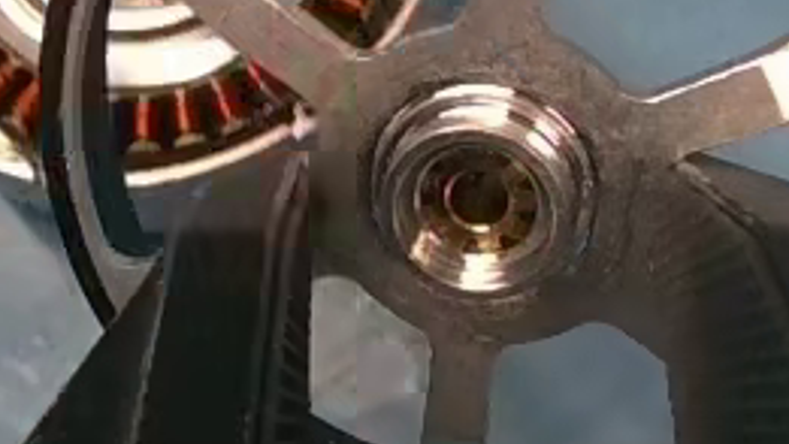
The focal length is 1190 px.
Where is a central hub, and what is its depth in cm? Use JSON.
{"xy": [482, 173], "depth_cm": 9.8}
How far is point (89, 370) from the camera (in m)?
0.07
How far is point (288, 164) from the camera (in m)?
0.09
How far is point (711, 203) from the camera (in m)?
0.08
